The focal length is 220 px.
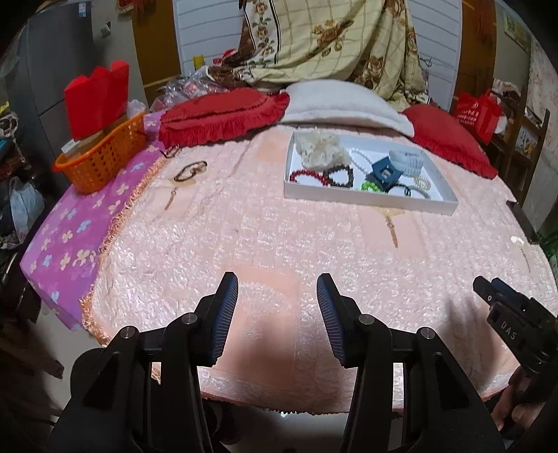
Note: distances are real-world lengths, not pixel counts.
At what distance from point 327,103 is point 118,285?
0.621 metres

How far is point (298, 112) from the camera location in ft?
1.700

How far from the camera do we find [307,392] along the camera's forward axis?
0.163m

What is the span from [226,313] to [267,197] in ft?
0.907

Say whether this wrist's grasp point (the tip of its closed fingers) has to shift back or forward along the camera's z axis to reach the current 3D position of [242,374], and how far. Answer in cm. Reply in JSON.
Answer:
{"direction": "forward", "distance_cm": 4.7}

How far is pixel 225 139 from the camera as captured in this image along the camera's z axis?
0.485 meters

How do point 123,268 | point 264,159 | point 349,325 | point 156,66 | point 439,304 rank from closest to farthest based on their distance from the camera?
1. point 349,325
2. point 439,304
3. point 123,268
4. point 264,159
5. point 156,66

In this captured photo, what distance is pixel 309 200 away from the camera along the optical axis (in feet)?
1.132

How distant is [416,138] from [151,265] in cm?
72.0

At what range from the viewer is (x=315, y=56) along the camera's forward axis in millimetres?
794

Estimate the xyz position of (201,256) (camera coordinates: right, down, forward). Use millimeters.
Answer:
(-101, 39, 277)

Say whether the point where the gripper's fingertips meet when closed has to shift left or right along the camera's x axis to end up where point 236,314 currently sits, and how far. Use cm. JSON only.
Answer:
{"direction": "left", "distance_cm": 4.3}

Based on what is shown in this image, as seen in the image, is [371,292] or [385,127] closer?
[371,292]

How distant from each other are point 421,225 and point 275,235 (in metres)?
0.245

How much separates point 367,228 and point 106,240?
44.1 cm

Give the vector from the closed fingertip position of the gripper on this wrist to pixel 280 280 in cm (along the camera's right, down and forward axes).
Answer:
(0.5, 2.8, 12.1)

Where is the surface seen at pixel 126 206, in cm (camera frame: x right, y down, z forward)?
(-30.3, -4.4, 35.6)

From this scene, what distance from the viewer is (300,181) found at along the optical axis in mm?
378

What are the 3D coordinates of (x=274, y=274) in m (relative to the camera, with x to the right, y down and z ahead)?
(-0.002, 0.056, 0.257)

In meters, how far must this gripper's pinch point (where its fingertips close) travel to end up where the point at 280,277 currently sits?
0.126

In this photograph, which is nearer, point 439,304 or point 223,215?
point 439,304

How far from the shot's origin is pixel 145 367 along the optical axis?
5.8 cm

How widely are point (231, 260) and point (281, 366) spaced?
5.72 inches

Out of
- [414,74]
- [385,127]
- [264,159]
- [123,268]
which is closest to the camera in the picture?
[123,268]

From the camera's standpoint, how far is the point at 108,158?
16.01 inches

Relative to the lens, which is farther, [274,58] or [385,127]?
[274,58]

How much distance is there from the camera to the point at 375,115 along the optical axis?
1.605 ft
